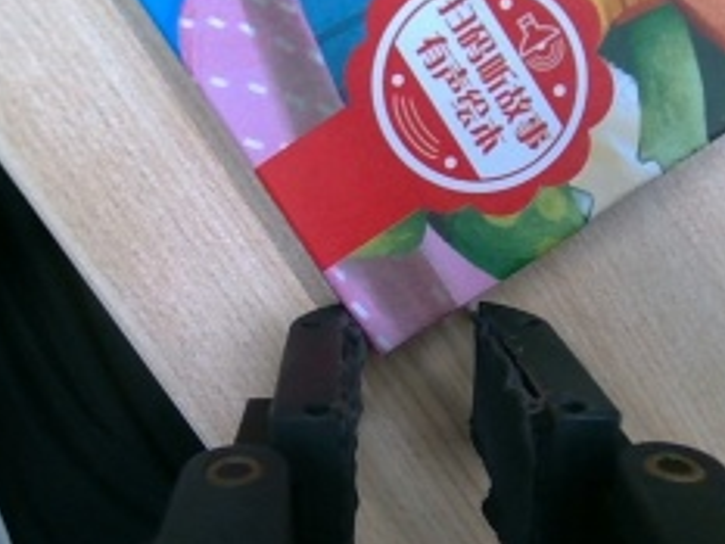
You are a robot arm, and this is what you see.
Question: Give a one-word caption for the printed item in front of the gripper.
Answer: Book

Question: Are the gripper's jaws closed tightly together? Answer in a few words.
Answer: No, they are open.

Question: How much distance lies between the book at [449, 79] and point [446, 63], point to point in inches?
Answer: 0.1 inches

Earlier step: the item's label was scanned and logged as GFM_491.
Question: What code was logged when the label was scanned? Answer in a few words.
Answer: GFM_491

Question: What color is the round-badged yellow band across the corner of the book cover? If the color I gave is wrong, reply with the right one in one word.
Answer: Red

